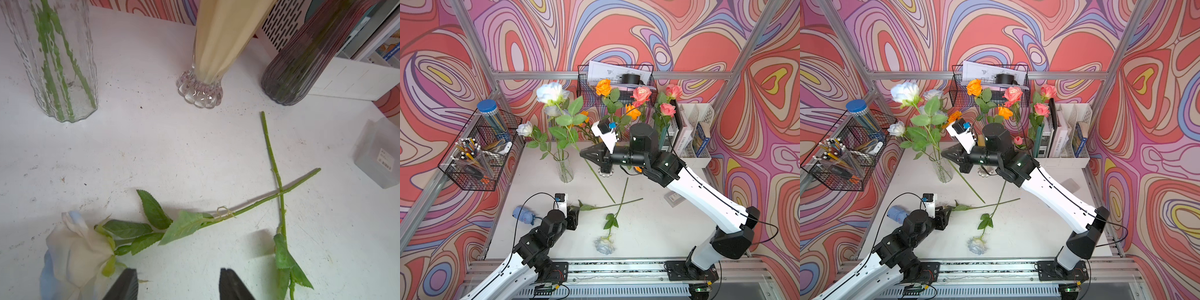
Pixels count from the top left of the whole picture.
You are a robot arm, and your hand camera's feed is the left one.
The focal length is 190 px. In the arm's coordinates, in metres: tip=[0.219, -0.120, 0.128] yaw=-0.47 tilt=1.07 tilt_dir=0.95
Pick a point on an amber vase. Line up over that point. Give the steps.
Amber vase: at (213, 45)
Where the gripper would land: (145, 292)
Error right in the image ≈ 0.059 m
Error up in the image ≈ 0.280 m
Image right, in the arm's axes = (cos(yaw), sin(yaw)) = (cos(-0.47), sin(-0.47)) = (0.892, -0.453)
Image up, in the arm's axes = (-sin(yaw), cos(yaw)) = (0.453, 0.892)
Move = error right × image right + error up × image up = 0.059 × (0.892, -0.453) + 0.280 × (0.453, 0.892) = (0.179, 0.223) m
Target = tip + move = (0.219, -0.120) + (0.179, 0.223) = (0.398, 0.103) m
Distance to move = √(0.179² + 0.223²) = 0.286 m
Lined up before moving (within 0.02 m)? 0.286 ≥ 0.02, so no
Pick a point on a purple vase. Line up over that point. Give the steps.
Purple vase: at (294, 69)
Where the gripper would land: (145, 292)
Error right in the image ≈ 0.258 m
Error up in the image ≈ 0.359 m
Image right, in the arm's axes = (cos(yaw), sin(yaw)) = (cos(-0.47), sin(-0.47)) = (0.892, -0.453)
Image up, in the arm's axes = (-sin(yaw), cos(yaw)) = (0.453, 0.892)
Move = error right × image right + error up × image up = 0.258 × (0.892, -0.453) + 0.359 × (0.453, 0.892) = (0.393, 0.203) m
Target = tip + move = (0.219, -0.120) + (0.393, 0.203) = (0.612, 0.083) m
Distance to move = √(0.393² + 0.203²) = 0.442 m
Lined up before moving (within 0.02 m)? 0.442 ≥ 0.02, so no
